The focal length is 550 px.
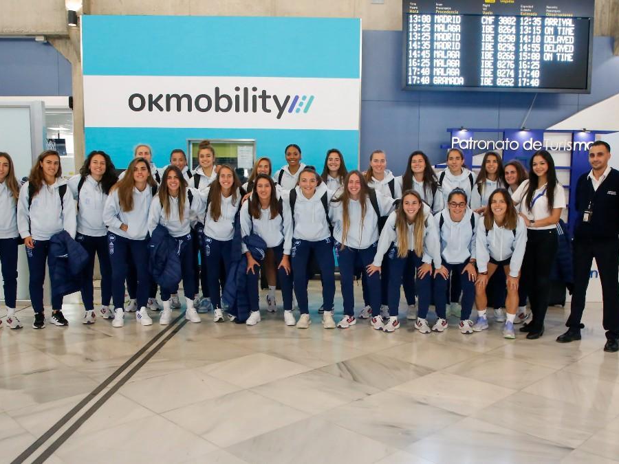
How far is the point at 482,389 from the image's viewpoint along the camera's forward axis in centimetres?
331

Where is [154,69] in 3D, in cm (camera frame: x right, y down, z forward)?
(-207, -217, 739)

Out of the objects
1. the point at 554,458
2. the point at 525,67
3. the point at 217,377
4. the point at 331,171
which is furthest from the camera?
the point at 525,67

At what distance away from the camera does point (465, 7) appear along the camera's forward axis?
23.6 ft

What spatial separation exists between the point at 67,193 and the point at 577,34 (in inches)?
259

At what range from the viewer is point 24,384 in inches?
136

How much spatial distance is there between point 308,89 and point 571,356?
4855 millimetres

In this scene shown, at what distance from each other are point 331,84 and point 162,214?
3532mm

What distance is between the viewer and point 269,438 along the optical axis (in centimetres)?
267

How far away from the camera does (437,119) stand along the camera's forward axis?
7.92 metres

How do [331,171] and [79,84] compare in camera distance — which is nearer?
[331,171]

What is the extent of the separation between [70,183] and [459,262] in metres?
3.42

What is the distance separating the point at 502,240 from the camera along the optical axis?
14.8ft

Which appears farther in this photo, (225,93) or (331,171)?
(225,93)

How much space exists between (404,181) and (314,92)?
9.38ft

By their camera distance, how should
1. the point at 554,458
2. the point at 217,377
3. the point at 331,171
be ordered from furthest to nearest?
the point at 331,171 → the point at 217,377 → the point at 554,458

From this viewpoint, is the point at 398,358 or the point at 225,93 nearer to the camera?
the point at 398,358

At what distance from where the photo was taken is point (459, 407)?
3035 millimetres

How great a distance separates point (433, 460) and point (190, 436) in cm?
116

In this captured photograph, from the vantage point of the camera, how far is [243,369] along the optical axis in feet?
12.2

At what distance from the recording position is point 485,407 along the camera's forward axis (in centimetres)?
304

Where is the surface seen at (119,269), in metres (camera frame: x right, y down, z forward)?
(-1.63, 0.32, 4.77)

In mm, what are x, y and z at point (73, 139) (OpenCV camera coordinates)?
(-3531, -1390, 8326)
